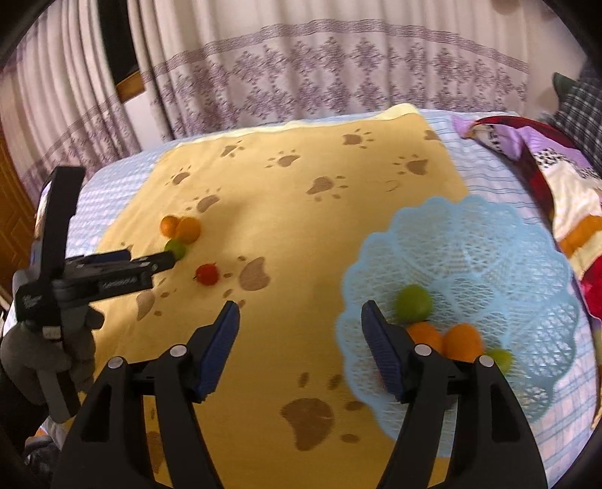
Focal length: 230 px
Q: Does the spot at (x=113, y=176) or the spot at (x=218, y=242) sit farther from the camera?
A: the spot at (x=113, y=176)
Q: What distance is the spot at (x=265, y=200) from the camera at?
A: 33.2 centimeters
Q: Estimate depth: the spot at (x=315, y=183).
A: 33.1 centimeters
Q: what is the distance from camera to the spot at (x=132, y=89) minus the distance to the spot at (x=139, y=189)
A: 20.9 centimeters
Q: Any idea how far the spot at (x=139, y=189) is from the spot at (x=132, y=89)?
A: 73.7 centimeters
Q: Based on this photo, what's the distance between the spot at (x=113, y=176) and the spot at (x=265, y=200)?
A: 65.0 centimeters
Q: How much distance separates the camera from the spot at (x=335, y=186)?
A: 31.7 centimeters
